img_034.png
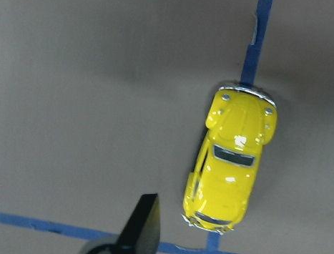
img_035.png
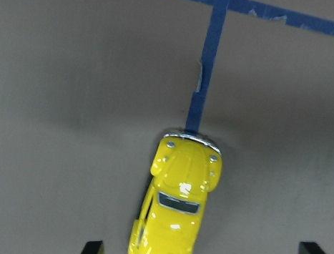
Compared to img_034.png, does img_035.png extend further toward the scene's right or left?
right

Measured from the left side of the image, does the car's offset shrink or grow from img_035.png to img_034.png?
grow

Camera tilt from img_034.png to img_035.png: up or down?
up

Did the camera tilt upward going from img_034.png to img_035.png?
yes

